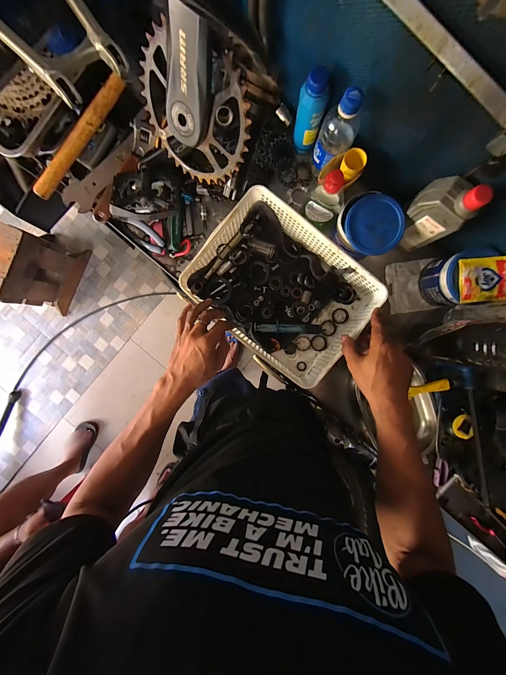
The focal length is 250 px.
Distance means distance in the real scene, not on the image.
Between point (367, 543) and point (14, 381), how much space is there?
191.7 centimetres

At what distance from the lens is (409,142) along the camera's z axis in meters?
0.403

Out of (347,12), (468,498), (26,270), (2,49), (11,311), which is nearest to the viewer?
(347,12)

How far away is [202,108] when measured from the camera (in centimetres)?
25.0

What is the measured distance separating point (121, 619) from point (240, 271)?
0.488 m

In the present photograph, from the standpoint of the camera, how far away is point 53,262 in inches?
46.41

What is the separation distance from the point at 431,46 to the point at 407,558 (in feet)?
2.100

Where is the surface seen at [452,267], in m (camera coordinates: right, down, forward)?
(0.370, -0.129, 0.455)

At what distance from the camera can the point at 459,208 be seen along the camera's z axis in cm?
38.2

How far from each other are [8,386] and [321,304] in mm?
1833

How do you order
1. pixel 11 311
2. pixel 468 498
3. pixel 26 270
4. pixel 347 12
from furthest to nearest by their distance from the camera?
pixel 11 311
pixel 26 270
pixel 468 498
pixel 347 12

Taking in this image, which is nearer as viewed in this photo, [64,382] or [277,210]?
[277,210]

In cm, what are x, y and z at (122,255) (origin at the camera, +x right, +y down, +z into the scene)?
(-72.5, -45.7, 136.2)

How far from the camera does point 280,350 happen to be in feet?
1.763

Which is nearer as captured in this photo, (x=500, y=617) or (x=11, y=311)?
(x=500, y=617)

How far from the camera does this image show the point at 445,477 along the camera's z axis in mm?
537

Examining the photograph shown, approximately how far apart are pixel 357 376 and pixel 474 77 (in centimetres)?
38.7

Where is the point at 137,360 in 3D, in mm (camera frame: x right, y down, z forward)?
(-673, 135, 1426)

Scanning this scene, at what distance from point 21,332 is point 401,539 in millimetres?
1855

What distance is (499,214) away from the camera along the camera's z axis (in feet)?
1.310

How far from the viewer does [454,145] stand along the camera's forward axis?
1.219 feet

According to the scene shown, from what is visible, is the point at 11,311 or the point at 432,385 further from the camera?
the point at 11,311

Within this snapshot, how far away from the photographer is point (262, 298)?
0.533 meters
